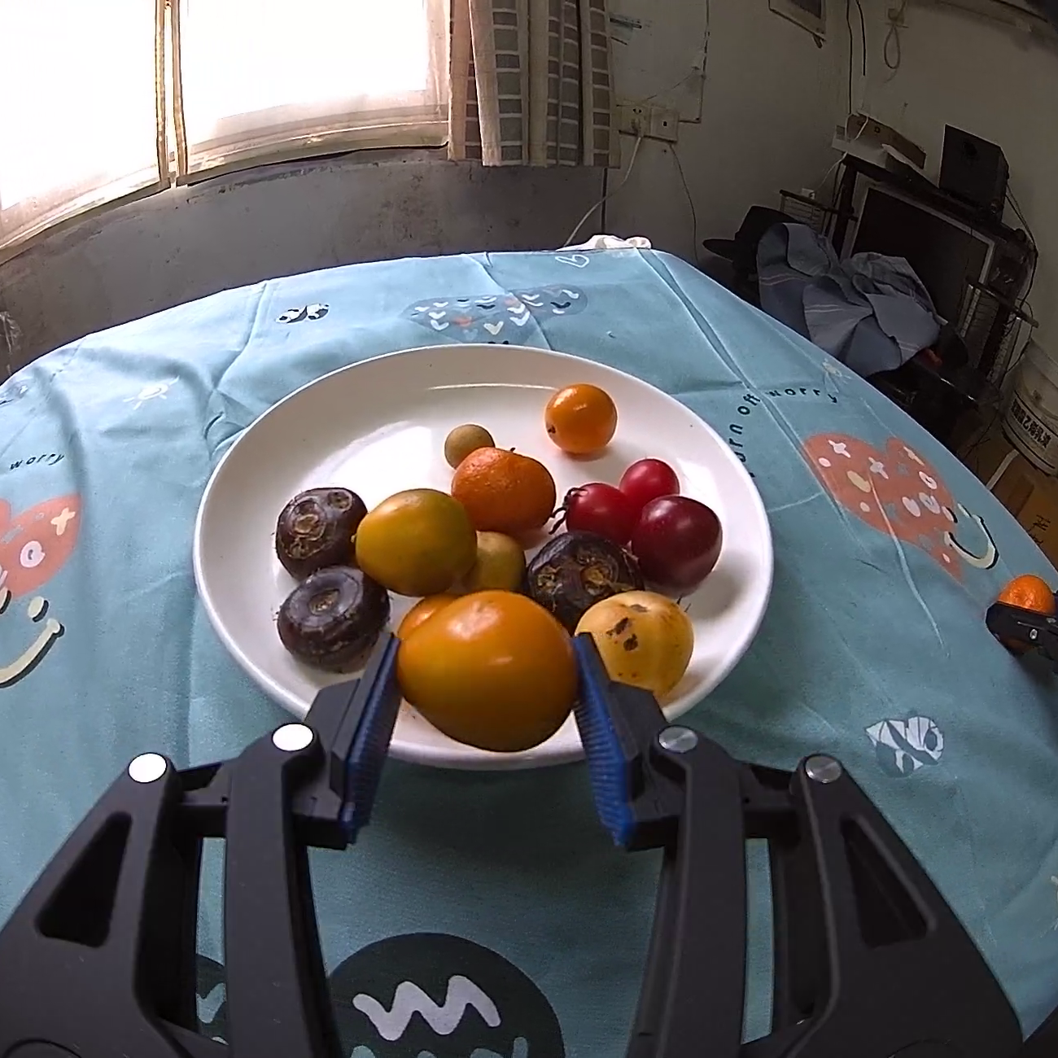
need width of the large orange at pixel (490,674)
1.5 inches wide.
